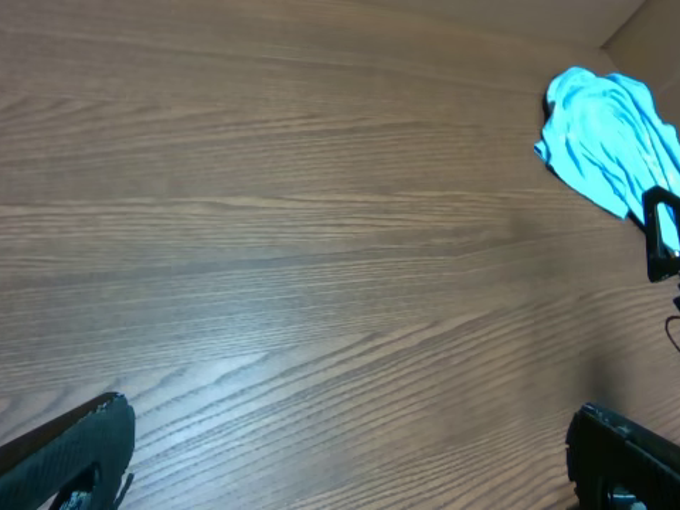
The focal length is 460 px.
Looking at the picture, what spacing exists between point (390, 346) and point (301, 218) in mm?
158

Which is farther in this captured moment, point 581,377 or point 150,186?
point 581,377

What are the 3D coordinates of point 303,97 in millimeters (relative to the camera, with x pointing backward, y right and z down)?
(-572, -44, -196)

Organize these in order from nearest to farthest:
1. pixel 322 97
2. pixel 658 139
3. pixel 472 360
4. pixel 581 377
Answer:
1. pixel 472 360
2. pixel 581 377
3. pixel 322 97
4. pixel 658 139

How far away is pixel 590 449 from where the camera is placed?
0.283 feet

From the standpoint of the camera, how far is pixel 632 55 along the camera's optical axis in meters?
0.950

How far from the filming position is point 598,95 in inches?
31.44

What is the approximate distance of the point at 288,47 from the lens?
0.608 metres

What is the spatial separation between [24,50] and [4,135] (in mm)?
110

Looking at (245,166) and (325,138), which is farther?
(325,138)

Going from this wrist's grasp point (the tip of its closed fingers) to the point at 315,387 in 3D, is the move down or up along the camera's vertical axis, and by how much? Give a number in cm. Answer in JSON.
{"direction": "down", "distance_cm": 8.1}

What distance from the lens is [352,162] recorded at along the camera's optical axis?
0.547 m

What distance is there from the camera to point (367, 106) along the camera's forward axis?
1.992ft

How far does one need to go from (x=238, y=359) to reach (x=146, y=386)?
7.3 cm

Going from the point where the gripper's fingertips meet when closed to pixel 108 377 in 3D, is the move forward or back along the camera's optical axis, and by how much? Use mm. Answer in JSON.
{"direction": "forward", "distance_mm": 253}

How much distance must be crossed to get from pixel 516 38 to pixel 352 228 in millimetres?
616

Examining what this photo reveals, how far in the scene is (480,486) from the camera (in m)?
0.410

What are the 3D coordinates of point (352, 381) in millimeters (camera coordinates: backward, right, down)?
(-415, 11, 114)

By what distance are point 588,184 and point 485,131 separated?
0.185m

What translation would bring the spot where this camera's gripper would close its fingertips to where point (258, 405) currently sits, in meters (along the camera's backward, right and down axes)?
(-0.281, -0.068, 0.089)

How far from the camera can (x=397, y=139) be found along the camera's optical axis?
0.597 meters

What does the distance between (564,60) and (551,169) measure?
34.7 centimetres

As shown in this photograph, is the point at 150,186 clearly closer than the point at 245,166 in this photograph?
Yes

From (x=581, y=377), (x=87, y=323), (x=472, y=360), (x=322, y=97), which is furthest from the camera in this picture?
(x=322, y=97)

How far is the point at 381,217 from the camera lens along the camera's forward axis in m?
0.522

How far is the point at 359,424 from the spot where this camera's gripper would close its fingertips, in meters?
0.324

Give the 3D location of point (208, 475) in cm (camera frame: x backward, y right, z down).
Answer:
(-34.1, -9.7, 16.3)
